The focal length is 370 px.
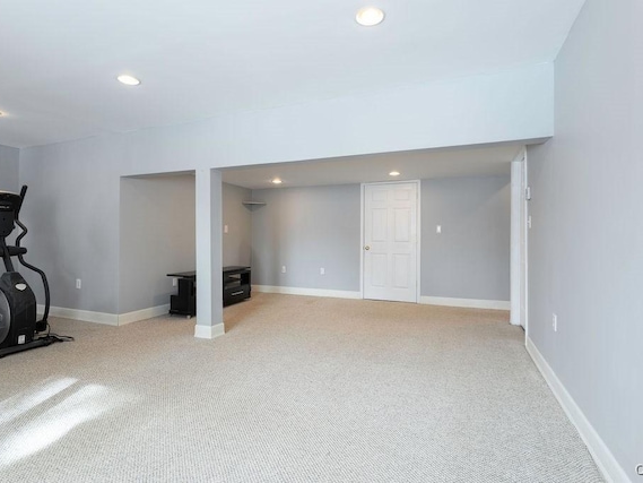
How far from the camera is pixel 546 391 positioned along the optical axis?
2.59 meters

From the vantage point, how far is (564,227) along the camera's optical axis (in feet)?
7.67

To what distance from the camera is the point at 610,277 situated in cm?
168

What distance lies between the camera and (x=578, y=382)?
2110 millimetres

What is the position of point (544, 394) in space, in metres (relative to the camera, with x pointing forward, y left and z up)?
(2.55, -1.51, -1.04)

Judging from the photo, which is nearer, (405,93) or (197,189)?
(405,93)

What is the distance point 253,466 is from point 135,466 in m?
0.55

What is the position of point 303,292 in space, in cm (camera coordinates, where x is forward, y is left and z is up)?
(696, 34, -95)

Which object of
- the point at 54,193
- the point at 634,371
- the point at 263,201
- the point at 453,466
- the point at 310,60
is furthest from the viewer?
the point at 263,201

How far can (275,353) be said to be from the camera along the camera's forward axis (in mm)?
3456

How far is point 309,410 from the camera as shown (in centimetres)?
233

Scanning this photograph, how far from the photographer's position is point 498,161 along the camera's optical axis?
470cm

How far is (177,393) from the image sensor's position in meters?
2.57

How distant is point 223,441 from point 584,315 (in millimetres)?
2026

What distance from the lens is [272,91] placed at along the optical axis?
311 cm

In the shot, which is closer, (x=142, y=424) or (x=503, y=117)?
(x=142, y=424)

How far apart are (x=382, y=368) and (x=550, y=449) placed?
53.2 inches

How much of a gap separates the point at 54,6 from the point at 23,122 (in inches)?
103

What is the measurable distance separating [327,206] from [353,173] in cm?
130

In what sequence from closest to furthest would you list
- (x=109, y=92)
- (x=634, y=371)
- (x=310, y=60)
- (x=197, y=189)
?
(x=634, y=371), (x=310, y=60), (x=109, y=92), (x=197, y=189)

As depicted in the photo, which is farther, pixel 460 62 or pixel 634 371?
pixel 460 62

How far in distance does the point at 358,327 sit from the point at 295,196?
3319 mm

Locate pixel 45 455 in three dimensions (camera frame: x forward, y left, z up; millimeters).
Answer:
(1811, 1349, -1044)
